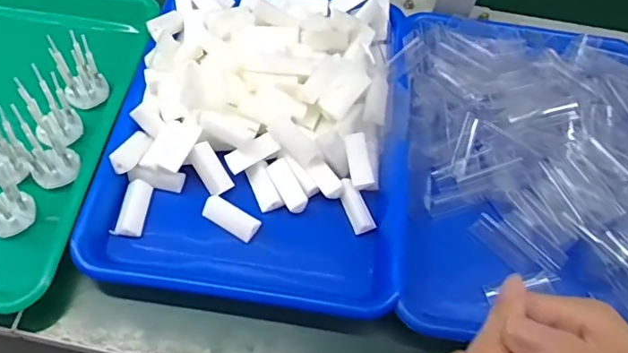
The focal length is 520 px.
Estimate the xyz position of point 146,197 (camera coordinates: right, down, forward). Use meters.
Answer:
(-0.140, 0.017, 0.427)

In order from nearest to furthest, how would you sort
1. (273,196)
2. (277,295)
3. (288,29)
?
(277,295), (273,196), (288,29)

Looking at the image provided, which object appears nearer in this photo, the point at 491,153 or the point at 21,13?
the point at 491,153

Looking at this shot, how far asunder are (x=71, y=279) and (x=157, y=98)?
163 millimetres

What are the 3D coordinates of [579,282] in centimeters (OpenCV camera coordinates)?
(20.1, 8.1, 41.6)

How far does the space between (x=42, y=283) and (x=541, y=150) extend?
1.320ft

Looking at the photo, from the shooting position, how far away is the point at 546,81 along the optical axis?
17.82 inches

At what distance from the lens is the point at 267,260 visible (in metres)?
0.413

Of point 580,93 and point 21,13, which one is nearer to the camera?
point 580,93

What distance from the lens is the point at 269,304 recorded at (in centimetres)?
38.5

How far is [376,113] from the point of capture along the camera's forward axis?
45.0 centimetres

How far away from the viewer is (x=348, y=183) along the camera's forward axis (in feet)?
1.422

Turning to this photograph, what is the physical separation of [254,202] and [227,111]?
0.262 ft

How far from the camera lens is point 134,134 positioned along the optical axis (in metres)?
0.441

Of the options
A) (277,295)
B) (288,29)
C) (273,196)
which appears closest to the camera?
(277,295)

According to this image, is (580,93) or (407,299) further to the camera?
(580,93)

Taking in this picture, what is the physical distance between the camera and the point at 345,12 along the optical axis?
1.709 feet

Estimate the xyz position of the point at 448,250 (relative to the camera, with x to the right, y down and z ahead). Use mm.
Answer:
(108, 60, 435)

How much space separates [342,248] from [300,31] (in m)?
0.215

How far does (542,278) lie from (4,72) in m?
0.535

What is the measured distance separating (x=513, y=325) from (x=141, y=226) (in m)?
0.281

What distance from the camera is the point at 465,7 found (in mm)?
553

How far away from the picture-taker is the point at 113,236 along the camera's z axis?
0.411 meters
